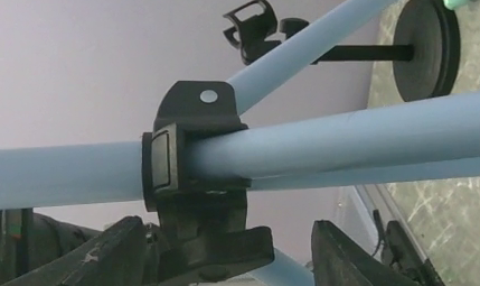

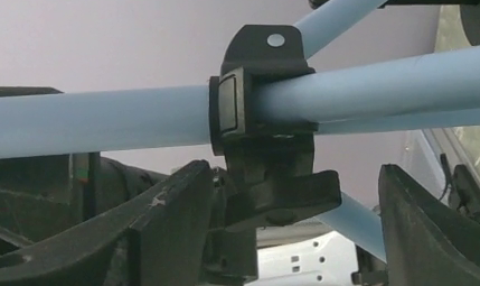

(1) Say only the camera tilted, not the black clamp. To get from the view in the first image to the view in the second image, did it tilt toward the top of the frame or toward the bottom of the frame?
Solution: toward the bottom of the frame
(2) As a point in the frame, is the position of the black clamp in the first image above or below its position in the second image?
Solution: below
